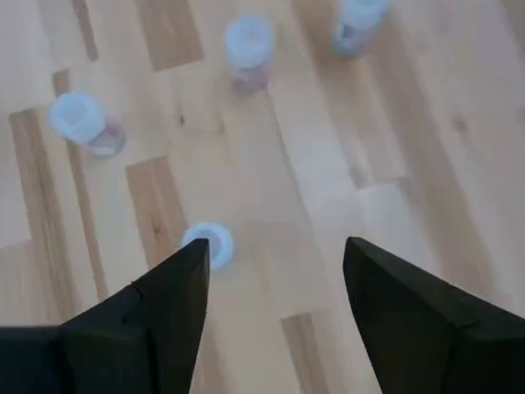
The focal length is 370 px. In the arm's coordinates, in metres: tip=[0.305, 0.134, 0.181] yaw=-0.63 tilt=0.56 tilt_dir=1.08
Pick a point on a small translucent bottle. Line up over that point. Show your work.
Small translucent bottle: at (81, 121)
Going straight down, the gripper lands at: (277, 262)
Offset right in the picture ≈ -0.134 m
Offset up in the picture ≈ 0.095 m
Picture right, in the arm's axes = (cos(yaw), sin(yaw)) = (cos(-0.63), sin(-0.63)) = (0.808, -0.589)
Picture up, in the arm's axes = (-sin(yaw), cos(yaw)) = (0.589, 0.808)
Move = offset right * picture right + offset up * picture up = -0.134 * (0.808, -0.589) + 0.095 * (0.589, 0.808) = (-0.052, 0.156) m
Target = tip + move = (0.305, 0.134) + (-0.052, 0.156) = (0.253, 0.290) m
Distance to move = sqrt((-0.052)^2 + 0.156^2) = 0.164 m
Lined up already (within 0.02 m)? 0.164 >= 0.02, so no
